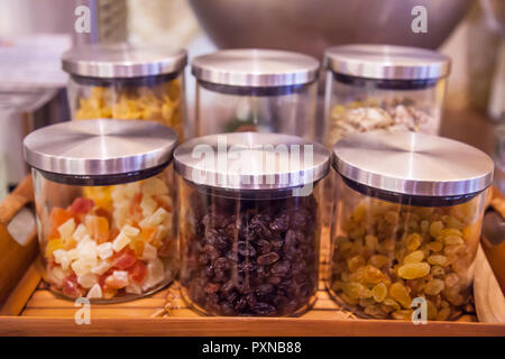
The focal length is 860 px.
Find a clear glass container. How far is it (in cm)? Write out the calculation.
Location: (405, 226)
Edges: (394, 318), (416, 134)
Size in pixels = sqrt((416 - 394)^2 + (318 - 134)^2) = 185 px
Real size: about 11.7 cm
Distance from the camera = focal length * real size / size in pixels = 860 * 11.7 / 185 = 54.4 cm
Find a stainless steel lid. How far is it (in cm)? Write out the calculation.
Location: (413, 164)
Edges: (333, 154), (492, 173)
Size in pixels = sqrt((492 - 333)^2 + (173 - 154)^2) = 160 px
Real size: about 10.0 cm
Distance from the camera = focal length * real size / size in pixels = 860 * 10.0 / 160 = 53.8 cm
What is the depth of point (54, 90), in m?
0.736
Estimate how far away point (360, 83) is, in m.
0.650
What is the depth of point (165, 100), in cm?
66.9
